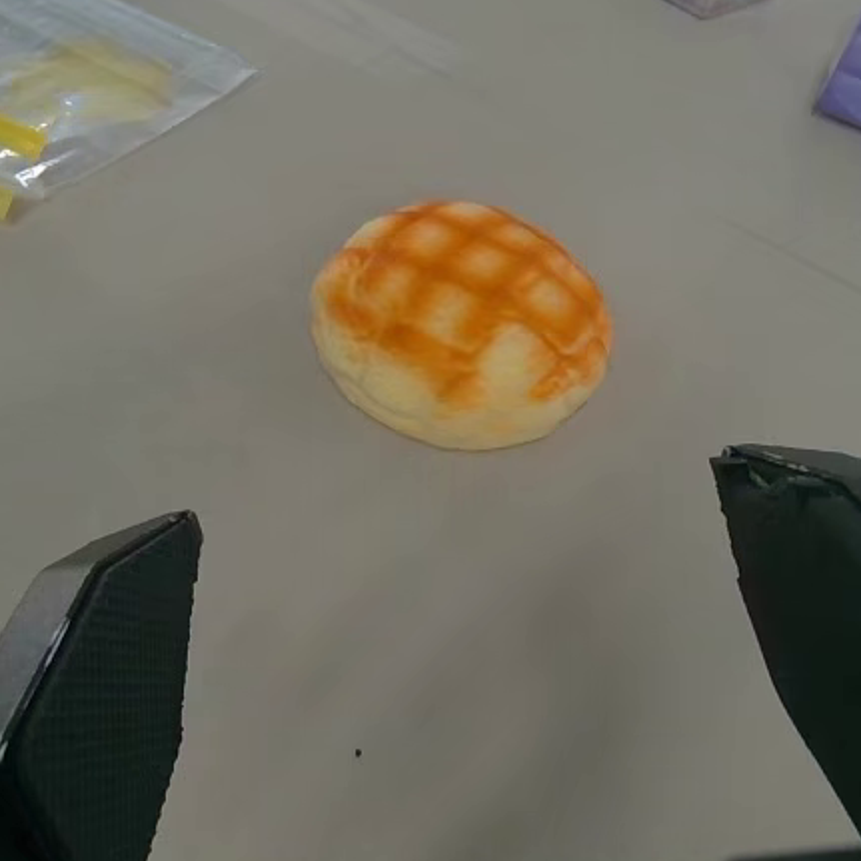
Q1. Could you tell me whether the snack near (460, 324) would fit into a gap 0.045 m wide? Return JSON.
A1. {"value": false}

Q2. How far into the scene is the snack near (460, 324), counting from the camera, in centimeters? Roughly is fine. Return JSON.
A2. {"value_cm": 22}

